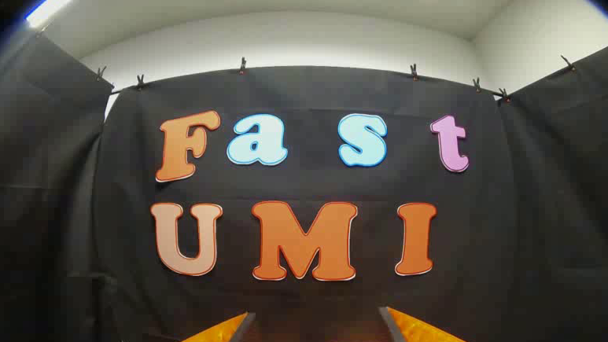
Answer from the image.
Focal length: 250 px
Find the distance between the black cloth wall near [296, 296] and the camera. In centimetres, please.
The black cloth wall near [296, 296] sits about 81.7cm away.
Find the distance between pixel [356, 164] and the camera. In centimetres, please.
Pixel [356, 164] sits about 96.9cm away.
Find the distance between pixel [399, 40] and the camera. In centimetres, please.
Pixel [399, 40] sits about 136.8cm away.
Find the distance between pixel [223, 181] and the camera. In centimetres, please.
Pixel [223, 181] sits about 94.8cm away.
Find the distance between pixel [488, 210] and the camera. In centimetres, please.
Pixel [488, 210] sits about 91.9cm away.
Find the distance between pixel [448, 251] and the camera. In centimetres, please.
Pixel [448, 251] sits about 86.6cm away.
